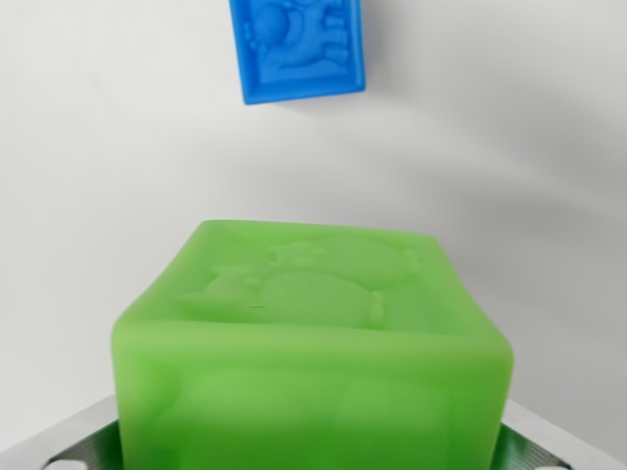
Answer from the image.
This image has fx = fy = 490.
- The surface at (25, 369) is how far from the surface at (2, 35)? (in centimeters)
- 19.4 centimeters
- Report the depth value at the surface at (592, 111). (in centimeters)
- 26.6 centimeters
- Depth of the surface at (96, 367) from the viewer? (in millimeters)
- 308 millimeters
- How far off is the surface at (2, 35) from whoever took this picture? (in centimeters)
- 25.8 centimeters
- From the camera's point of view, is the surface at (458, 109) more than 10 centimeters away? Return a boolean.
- true
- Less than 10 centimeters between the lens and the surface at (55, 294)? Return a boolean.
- false
